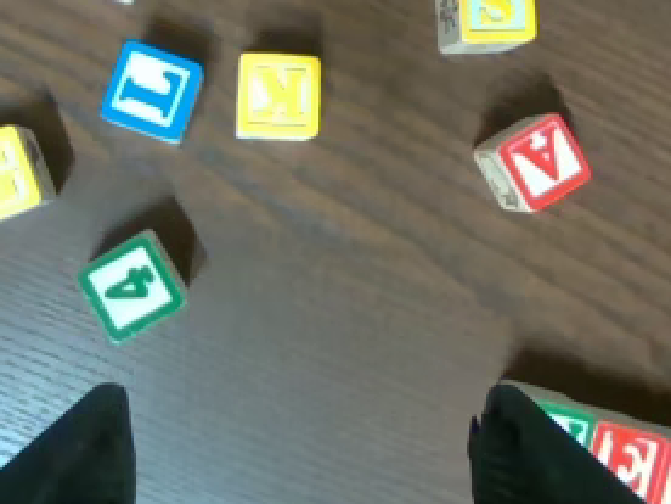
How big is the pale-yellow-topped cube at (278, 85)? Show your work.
Physical size: about 3.1 cm
Opposite edges: (278, 54), (278, 140)
Apparent size = 140 - 54 = 86 px
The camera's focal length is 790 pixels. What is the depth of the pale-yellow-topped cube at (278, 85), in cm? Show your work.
Depth = focal length * physical size / apparent size = 790 * 3.1 / 86 = 28.5 cm
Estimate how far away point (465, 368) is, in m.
0.33
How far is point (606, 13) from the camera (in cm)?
33.9
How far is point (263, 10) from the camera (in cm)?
32.4
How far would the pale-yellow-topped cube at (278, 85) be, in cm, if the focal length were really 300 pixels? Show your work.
Depth = focal length * physical size / apparent size = 300 * 3.1 / 86 = 10.8 cm
